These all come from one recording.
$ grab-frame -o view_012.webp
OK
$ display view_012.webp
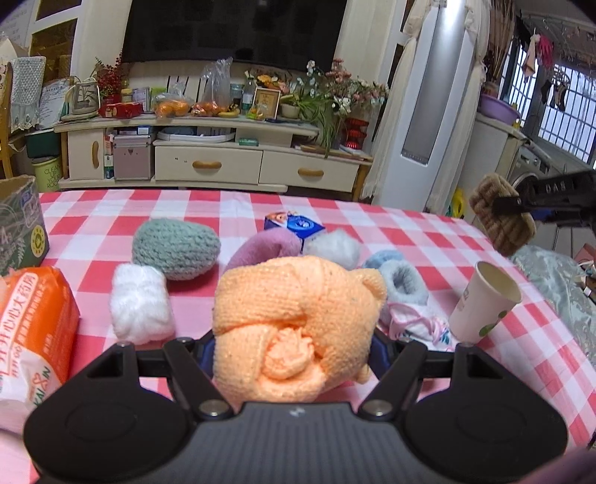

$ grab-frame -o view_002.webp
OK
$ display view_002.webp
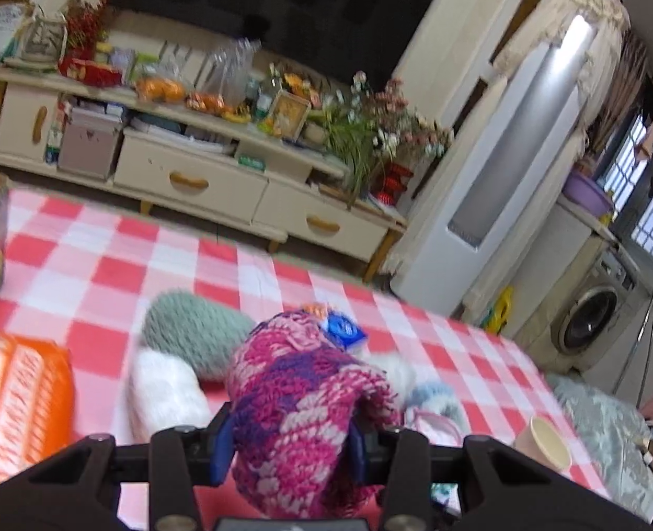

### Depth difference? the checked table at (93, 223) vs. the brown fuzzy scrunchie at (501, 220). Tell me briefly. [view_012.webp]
8.4 centimetres, approximately.

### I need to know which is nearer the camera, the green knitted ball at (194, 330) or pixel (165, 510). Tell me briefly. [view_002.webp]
It's pixel (165, 510).

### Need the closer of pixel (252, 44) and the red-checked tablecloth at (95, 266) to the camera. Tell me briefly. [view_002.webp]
The red-checked tablecloth at (95, 266) is closer.

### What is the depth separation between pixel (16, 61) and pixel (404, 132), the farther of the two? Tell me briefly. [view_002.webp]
61.2 centimetres behind.

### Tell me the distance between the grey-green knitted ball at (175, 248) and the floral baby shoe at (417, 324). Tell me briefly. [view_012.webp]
The distance is about 21.9 centimetres.

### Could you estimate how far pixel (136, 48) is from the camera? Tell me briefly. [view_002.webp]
It's roughly 122.5 centimetres from the lens.

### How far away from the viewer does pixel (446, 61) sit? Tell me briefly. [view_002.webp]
I'd estimate 153.2 centimetres.

